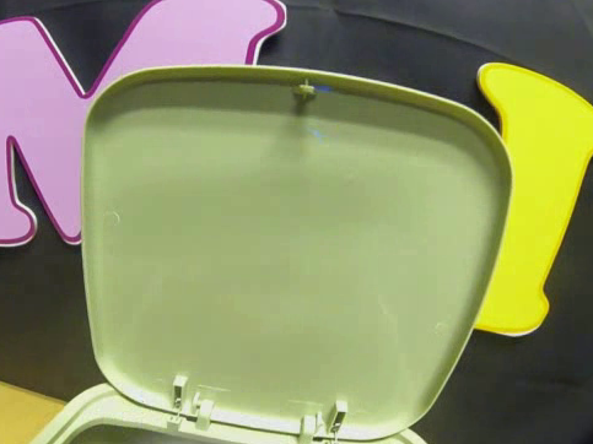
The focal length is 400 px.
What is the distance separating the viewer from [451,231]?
0.540ft

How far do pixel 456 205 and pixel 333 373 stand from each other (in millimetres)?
106

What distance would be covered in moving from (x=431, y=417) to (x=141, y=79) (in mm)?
488

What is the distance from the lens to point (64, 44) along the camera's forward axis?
295mm

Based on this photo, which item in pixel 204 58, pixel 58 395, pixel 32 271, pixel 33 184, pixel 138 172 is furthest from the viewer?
pixel 58 395

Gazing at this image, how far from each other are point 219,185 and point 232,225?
0.02m

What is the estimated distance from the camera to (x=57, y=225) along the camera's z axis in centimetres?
34.5

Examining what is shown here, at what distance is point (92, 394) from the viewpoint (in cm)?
17.0

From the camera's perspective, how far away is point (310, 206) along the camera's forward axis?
165 mm

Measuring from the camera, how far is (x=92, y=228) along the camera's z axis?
16.8cm

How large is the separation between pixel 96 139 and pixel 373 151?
11.8cm

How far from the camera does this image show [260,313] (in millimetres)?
174

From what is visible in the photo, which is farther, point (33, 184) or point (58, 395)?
point (58, 395)

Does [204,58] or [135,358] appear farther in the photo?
[204,58]

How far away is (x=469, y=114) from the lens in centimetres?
15.1

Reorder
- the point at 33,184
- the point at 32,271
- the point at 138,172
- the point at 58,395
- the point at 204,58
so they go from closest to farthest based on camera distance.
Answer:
the point at 138,172 < the point at 204,58 < the point at 33,184 < the point at 32,271 < the point at 58,395

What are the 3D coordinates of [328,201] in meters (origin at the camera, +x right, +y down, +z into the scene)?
(0.013, -0.010, 0.164)

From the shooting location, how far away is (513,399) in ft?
1.29

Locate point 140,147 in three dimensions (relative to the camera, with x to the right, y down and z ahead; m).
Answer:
(-0.064, -0.039, 0.160)

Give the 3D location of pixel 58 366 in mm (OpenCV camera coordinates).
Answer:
(-319, 214, 427)

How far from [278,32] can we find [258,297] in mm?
257

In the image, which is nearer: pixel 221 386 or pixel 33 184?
pixel 221 386

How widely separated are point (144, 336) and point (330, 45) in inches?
11.44
